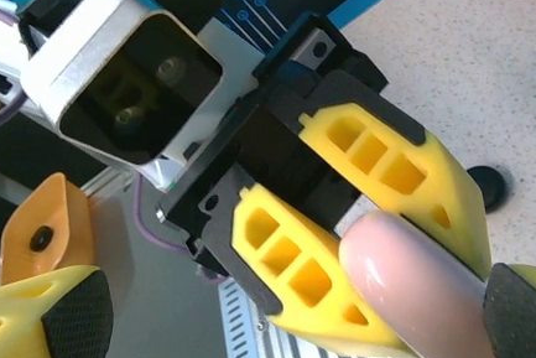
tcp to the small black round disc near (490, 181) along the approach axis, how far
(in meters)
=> 0.311
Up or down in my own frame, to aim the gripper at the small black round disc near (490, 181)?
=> down
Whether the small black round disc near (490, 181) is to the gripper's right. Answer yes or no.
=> Yes
